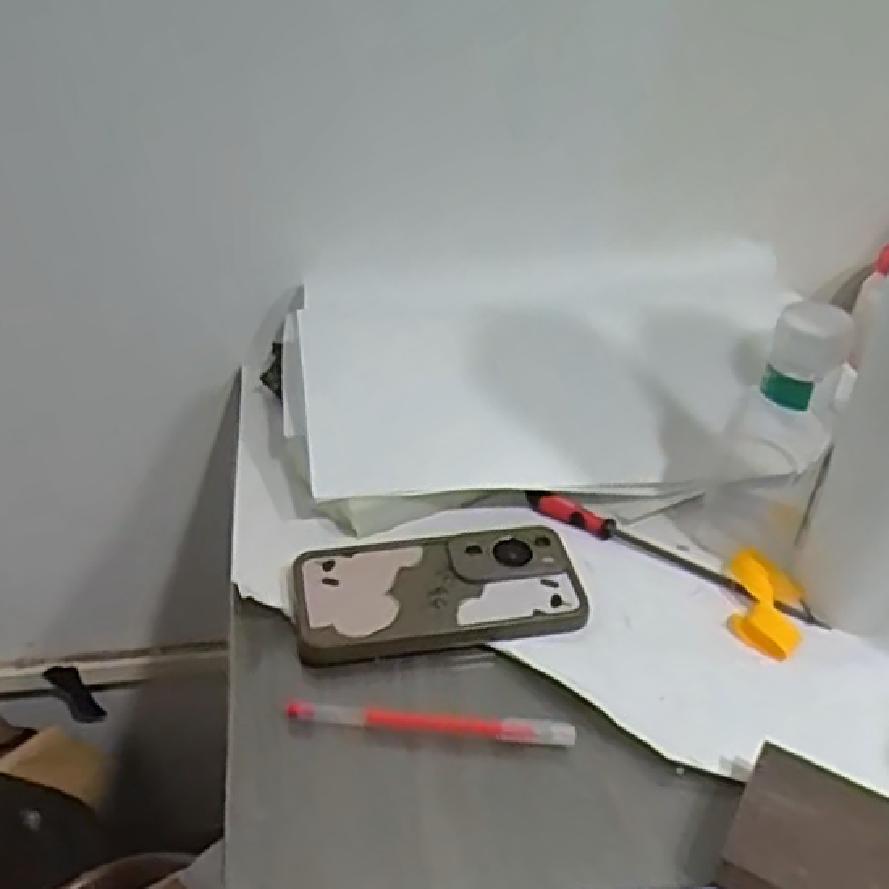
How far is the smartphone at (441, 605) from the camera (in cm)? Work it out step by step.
Edges: (294, 613), (578, 576)
Physical span parallel to the image plane ≈ 16.5 cm
Apparent span = √((578 - 294)² + (613 - 576)²) = 286 px
Focal length ≈ 950 px
Distance = focal length · physical span / apparent span = 950 · 16.5 / 286 = 54.8 cm
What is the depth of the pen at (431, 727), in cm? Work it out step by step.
Edges: (285, 712), (577, 736)
Physical span parallel to the image plane ≈ 14.9 cm
Apparent span = √((577 - 285)² + (736 - 712)²) = 293 px
Distance = focal length · physical span / apparent span = 950 · 14.9 / 293 = 48.3 cm
